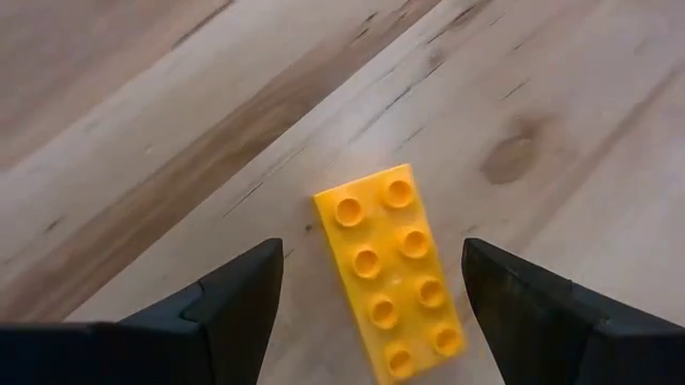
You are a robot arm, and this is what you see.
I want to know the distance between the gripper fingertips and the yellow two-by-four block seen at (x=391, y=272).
7 millimetres.
